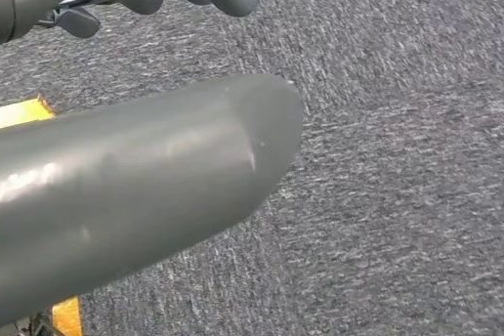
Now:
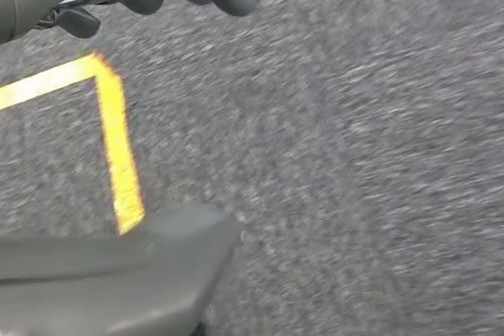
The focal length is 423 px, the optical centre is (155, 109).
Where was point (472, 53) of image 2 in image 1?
[385, 132]
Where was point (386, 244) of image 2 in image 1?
[304, 308]
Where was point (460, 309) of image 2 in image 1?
out of view
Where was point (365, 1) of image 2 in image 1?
[300, 75]
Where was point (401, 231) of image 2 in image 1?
[319, 296]
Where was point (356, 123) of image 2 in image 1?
[283, 189]
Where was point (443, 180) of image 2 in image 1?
[357, 248]
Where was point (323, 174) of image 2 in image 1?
[251, 236]
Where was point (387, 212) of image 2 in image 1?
[307, 277]
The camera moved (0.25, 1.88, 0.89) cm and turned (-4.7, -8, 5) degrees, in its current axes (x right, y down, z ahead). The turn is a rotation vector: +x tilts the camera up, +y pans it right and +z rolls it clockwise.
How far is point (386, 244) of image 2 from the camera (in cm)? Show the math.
Match in image 1: (304, 308)
Lens distortion: small
With the camera's turn undone = (304, 308) rotated by (4.7, 8, -5) degrees = (384, 262)
Shift in y = 262 - 244 = 18 px
Pixels from centre = 262 - 109 = 153 px
Depth = (focal length * move down - pixels from centre * move ahead) / shift = (423 * 1.88 - 153 * 0.89) / 18 = (795.24 - 136.17) / 18 = 659.07 / 18 = 36.6 cm
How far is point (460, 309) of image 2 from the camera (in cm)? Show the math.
Match in image 1: out of view, so can't triangulate
Depth ≈ 35.0 cm
